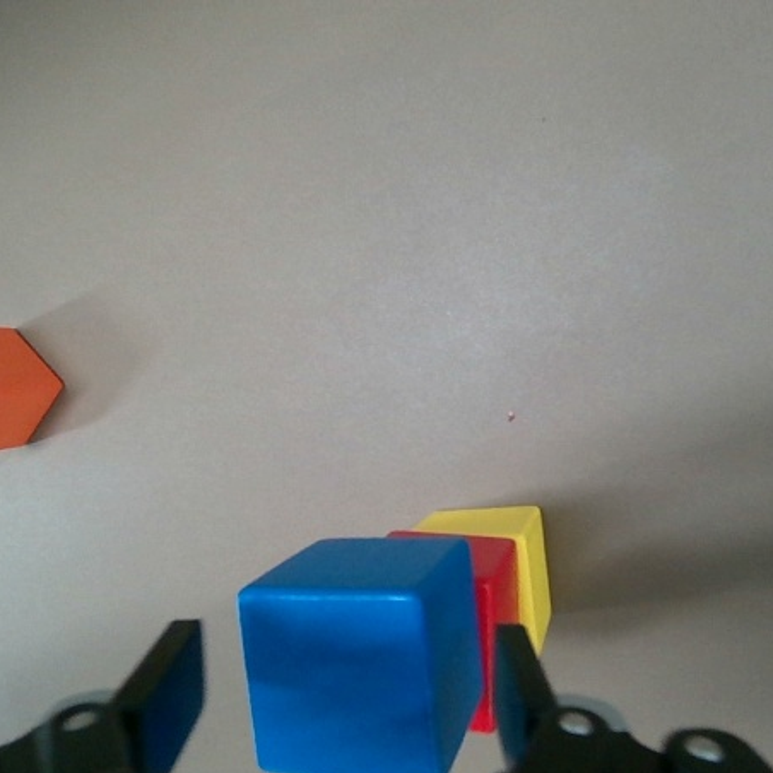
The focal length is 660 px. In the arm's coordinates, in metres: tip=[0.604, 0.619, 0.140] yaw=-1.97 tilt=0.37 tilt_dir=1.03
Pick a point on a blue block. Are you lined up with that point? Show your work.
Blue block: at (358, 657)
Where the gripper would land: (354, 653)
Error right in the image ≈ 0.005 m
Error up in the image ≈ 0.003 m
Image right, in the arm's axes = (cos(yaw), sin(yaw)) = (cos(-1.97), sin(-1.97)) = (-0.389, -0.921)
Image up, in the arm's axes = (-sin(yaw), cos(yaw)) = (0.921, -0.389)
Move = error right × image right + error up × image up = 0.005 × (-0.389, -0.921) + 0.003 × (0.921, -0.389) = (0.001, -0.006) m
Target = tip + move = (0.604, 0.619) + (0.001, -0.006) = (0.605, 0.613) m
Distance to move = √(0.001² + (-0.006)²) = 0.006 m
Lined up (within 0.02 m)? 0.006 < 0.02, so yes
